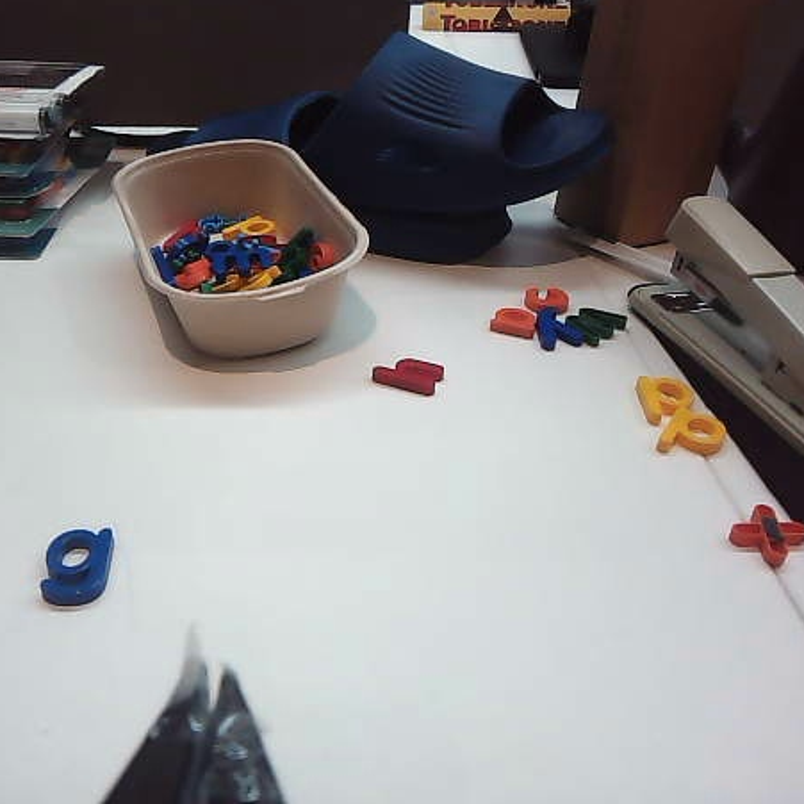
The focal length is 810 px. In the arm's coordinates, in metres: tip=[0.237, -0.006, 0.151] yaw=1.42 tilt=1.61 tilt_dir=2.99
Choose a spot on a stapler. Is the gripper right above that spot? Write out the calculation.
Stapler: pixel (737, 309)
Where the gripper would land: below the image
Error right in the image: about 0.214 m
Error up in the image: about 0.290 m
Image right, in the arm's axes = (cos(yaw), sin(yaw)) = (cos(1.42), sin(1.42)) = (0.150, 0.989)
Image up, in the arm's axes = (-sin(yaw), cos(yaw)) = (-0.989, 0.150)
Move = error right * image right + error up * image up = 0.214 * (0.150, 0.989) + 0.290 * (-0.989, 0.150) = (-0.255, 0.255) m
New position = tip + move = (0.237, -0.006) + (-0.255, 0.255) = (-0.018, 0.249) m
Distance to move = sqrt((-0.255)^2 + 0.255^2) = 0.361 m
Lined up (within 0.02 m)? 0.361 >= 0.02, so no
